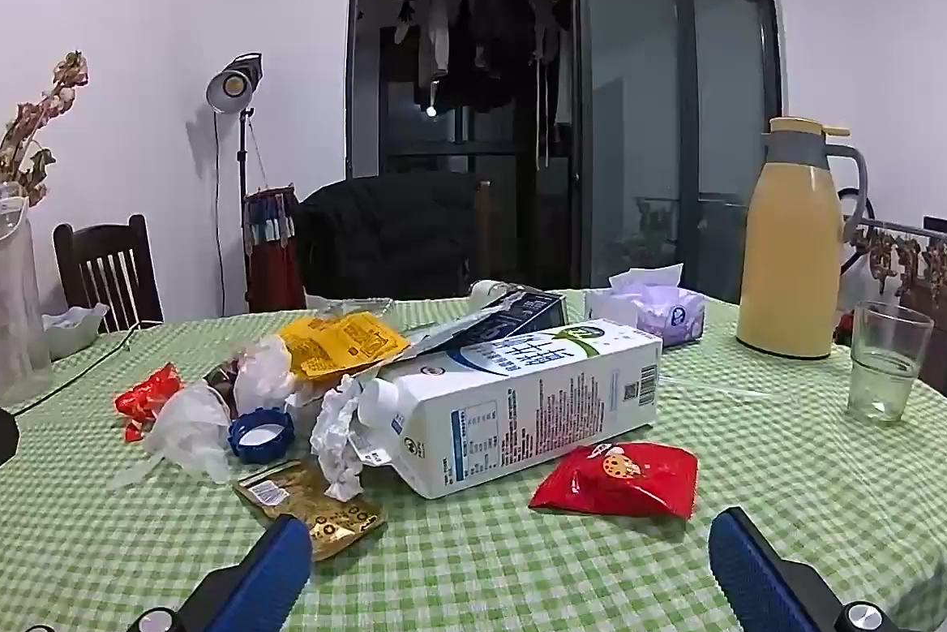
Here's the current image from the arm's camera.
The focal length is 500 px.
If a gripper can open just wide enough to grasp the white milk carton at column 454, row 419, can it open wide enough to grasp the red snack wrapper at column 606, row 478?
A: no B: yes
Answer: B: yes
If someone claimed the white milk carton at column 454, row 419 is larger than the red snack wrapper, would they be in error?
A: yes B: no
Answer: B: no
